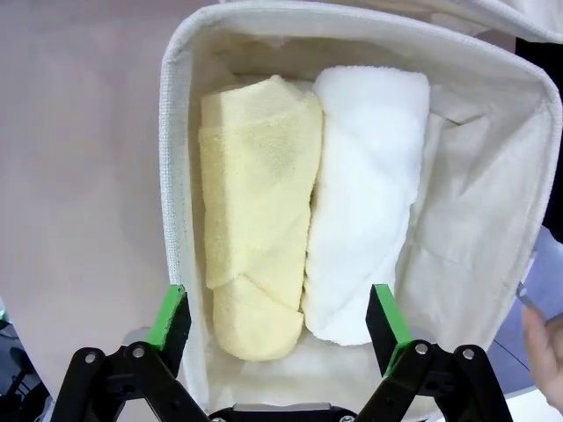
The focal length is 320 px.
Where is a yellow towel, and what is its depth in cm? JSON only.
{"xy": [259, 255], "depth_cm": 20.8}
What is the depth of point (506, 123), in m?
0.175
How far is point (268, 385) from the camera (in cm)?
25.6
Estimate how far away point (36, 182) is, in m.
0.256
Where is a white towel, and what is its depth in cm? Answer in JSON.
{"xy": [365, 212], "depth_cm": 19.3}
